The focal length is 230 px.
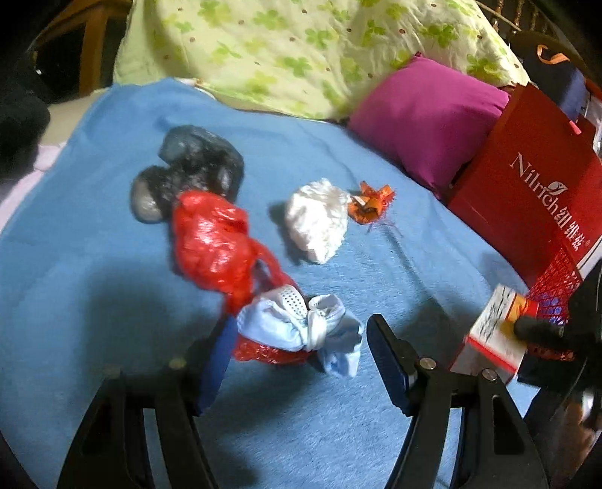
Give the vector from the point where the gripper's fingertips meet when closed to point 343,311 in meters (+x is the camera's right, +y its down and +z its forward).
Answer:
(0.026, -0.003, 0.002)

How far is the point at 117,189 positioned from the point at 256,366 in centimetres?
24.7

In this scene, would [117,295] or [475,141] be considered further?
[475,141]

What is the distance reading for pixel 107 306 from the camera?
121mm

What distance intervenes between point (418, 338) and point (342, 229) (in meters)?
0.116

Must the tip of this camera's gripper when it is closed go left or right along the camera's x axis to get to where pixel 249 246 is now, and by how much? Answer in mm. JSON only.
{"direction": "left", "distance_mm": 34}

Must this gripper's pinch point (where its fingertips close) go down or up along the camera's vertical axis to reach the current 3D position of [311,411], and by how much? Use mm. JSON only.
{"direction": "down", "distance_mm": 58}

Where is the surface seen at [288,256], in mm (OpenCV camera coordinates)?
(-10, 0, 193)

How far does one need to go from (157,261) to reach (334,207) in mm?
155

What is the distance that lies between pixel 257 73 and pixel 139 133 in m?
0.455

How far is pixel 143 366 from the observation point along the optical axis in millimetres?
106

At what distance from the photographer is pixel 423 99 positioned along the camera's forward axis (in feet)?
1.177

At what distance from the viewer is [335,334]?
0.411 feet

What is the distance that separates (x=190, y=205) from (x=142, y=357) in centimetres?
10.8

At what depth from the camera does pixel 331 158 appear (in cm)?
35.7

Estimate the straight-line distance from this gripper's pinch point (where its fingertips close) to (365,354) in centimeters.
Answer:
6.2

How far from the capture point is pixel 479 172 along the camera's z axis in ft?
0.972

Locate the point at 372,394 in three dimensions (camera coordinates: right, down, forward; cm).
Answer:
(4.9, 9.2, 12.9)

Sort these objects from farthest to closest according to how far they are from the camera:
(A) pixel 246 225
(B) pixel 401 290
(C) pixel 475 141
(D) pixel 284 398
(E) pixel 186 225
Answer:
(C) pixel 475 141 → (B) pixel 401 290 → (A) pixel 246 225 → (E) pixel 186 225 → (D) pixel 284 398

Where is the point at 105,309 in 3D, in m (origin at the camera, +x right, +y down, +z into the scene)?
(-0.142, 0.038, 0.119)

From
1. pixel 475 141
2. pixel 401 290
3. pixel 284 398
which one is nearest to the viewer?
pixel 284 398

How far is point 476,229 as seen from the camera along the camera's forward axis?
0.352 metres

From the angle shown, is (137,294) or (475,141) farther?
(475,141)

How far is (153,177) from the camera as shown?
173 mm

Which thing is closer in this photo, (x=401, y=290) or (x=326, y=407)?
(x=326, y=407)

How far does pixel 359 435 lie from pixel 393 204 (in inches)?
11.35

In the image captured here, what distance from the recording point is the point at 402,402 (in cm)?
6.4
